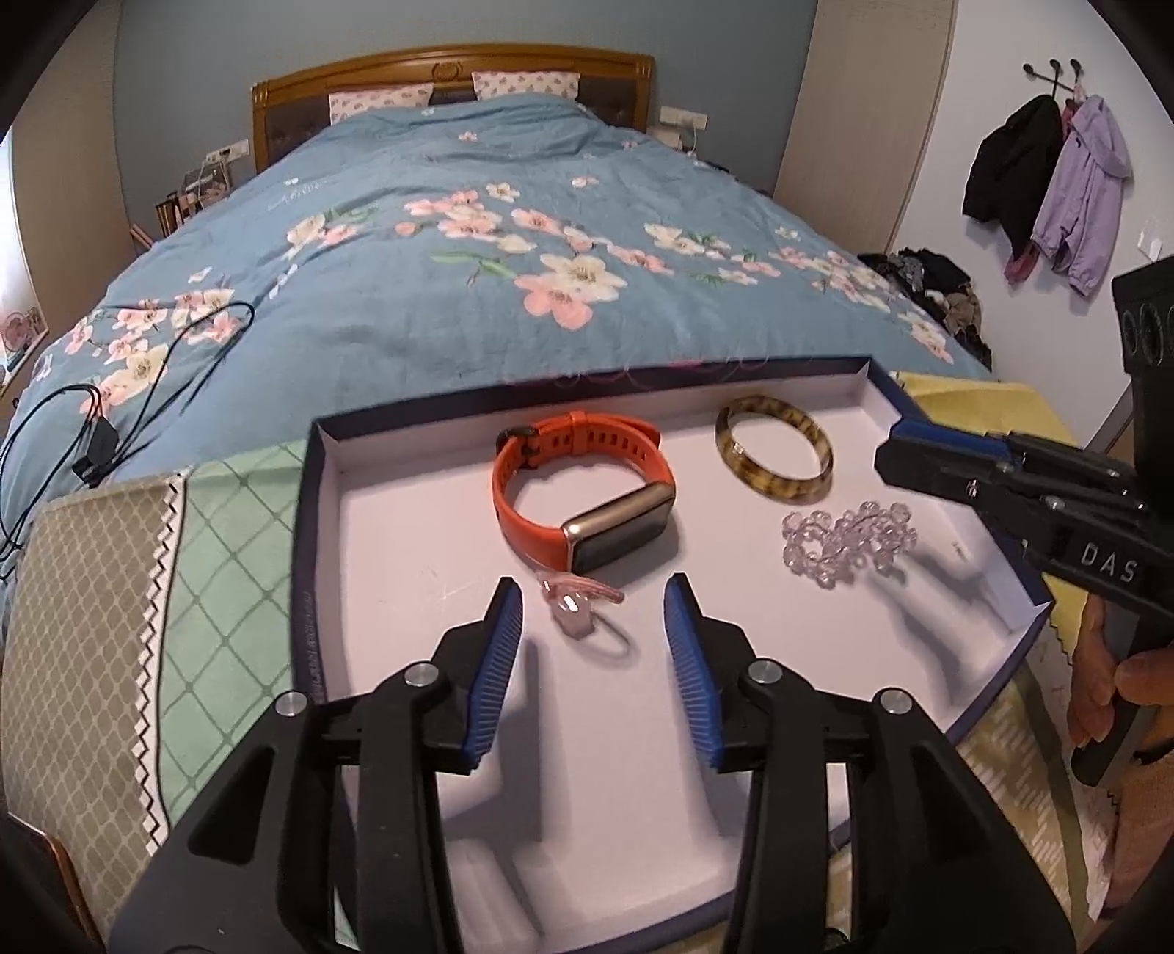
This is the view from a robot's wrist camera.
Measured from the camera, the blue floral duvet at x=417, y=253 is 403 millimeters away.
The orange watch measures 65 millimeters across.
The 3D distance between the blue floral duvet at x=417, y=253 and the orange watch at x=629, y=521 comes to 401 millimeters.
